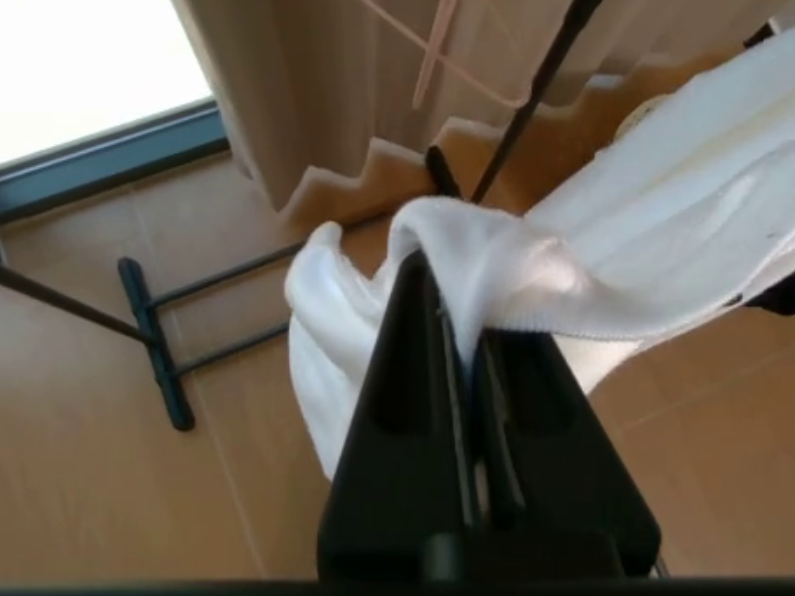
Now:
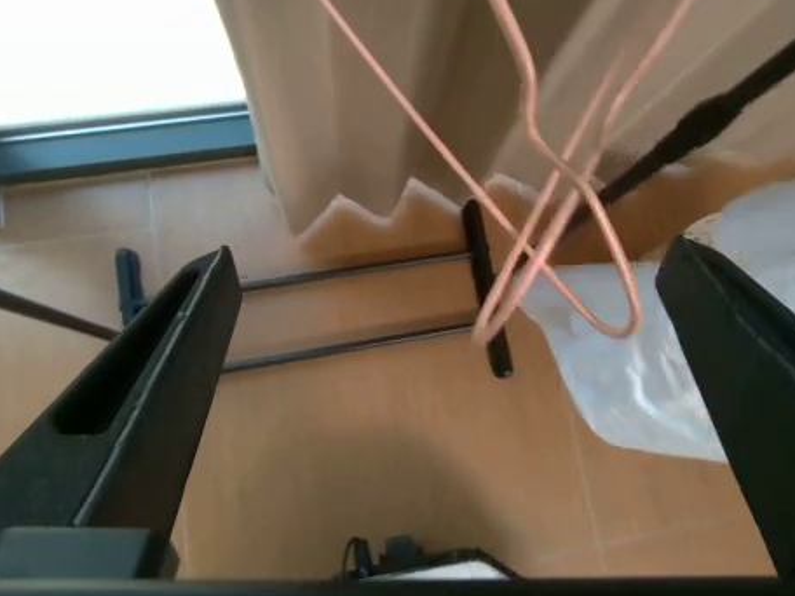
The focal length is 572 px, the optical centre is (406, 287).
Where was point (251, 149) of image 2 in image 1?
[223, 142]
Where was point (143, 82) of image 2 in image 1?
[107, 99]
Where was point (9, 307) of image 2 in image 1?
[42, 297]
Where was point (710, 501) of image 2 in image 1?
[710, 370]
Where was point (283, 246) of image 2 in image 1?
[269, 225]
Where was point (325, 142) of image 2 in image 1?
[285, 110]
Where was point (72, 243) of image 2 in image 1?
[74, 264]
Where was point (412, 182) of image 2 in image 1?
[374, 141]
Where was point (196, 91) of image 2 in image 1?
[157, 99]
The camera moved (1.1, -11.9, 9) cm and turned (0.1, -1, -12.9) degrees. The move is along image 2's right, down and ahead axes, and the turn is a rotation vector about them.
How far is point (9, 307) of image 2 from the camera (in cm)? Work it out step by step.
Same point in image 1: (42, 297)
Lens distortion: small
Without the rotation = (42, 297) rotated by (-0.1, 1, 12.9) degrees = (63, 218)
Parallax in y = 218 - 307 = -89 px
Pixels from centre = 218 - 287 = -69 px
Depth = (focal length * move down - pixels from centre * move ahead) / parallax = (572 * (-11.9) - (-69) * 9) / (-89) = (-6806.8 - (-621)) / (-89) = -6185.8 / (-89) = 69.5 cm
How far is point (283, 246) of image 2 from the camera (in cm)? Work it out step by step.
Same point in image 1: (269, 225)
Lens distortion: small
Without the rotation = (269, 225) rotated by (-0.1, 1, 12.9) degrees = (297, 198)
Parallax in y = 198 - 246 = -48 px
Pixels from centre = 198 - 287 = -89 px
Depth = (focal length * move down - pixels from centre * move ahead) / parallax = (572 * (-11.9) - (-89) * 9) / (-48) = (-6806.8 - (-801)) / (-48) = -6005.8 / (-48) = 125.1 cm
